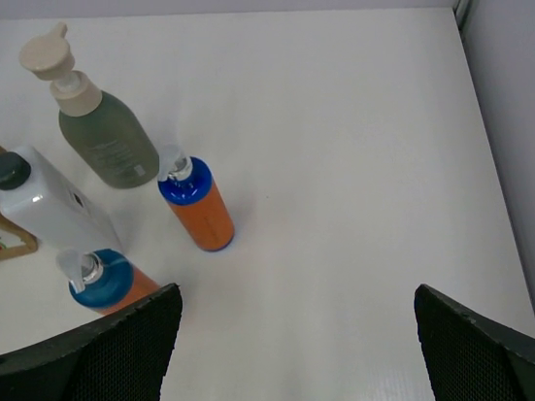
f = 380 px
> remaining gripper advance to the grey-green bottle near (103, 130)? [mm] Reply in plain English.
That'd be 296 mm.
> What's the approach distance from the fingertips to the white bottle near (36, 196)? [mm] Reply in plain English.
Approximately 174 mm.
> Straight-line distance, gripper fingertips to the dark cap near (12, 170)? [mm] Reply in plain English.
Roughly 334 mm.
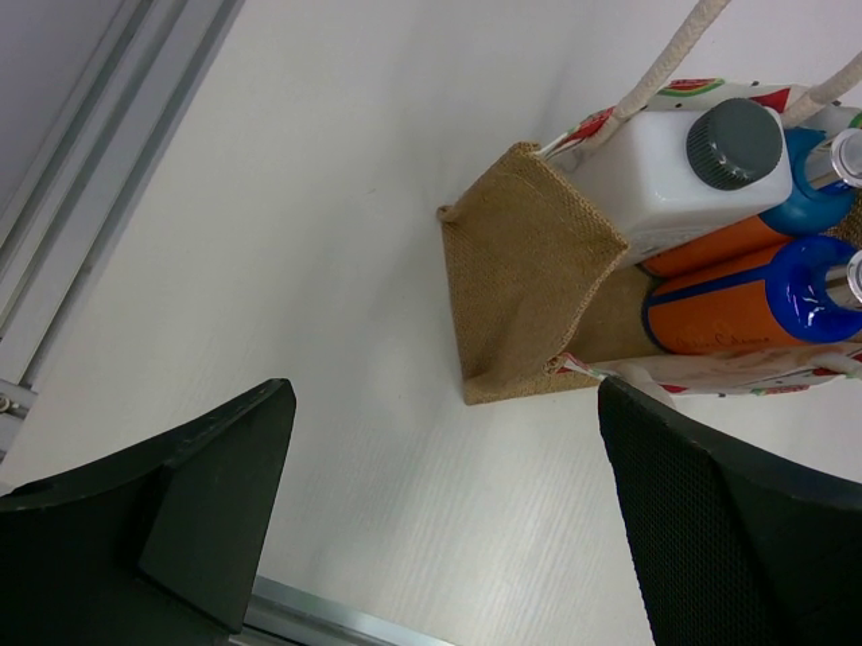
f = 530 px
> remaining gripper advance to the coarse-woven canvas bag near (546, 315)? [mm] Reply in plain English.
That'd be 97 mm.
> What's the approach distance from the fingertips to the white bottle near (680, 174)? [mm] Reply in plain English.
Approximately 111 mm.
